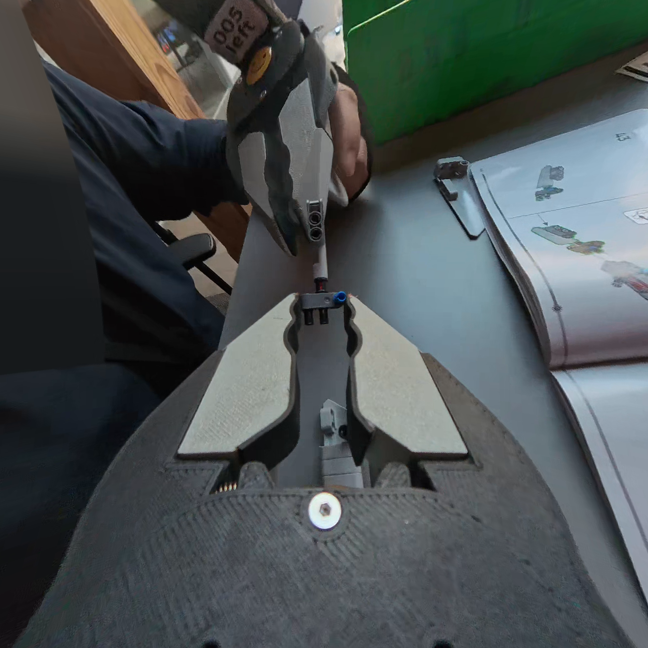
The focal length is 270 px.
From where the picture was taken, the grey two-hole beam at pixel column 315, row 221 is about 0.154m away.
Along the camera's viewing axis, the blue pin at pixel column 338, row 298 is 0.139m out.
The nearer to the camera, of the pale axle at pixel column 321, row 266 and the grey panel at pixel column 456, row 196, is the pale axle.
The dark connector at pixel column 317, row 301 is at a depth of 0.141m.
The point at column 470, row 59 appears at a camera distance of 0.244m.
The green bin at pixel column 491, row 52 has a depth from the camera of 0.240m.
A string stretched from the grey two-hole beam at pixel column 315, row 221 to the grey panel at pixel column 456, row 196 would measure 0.144m.
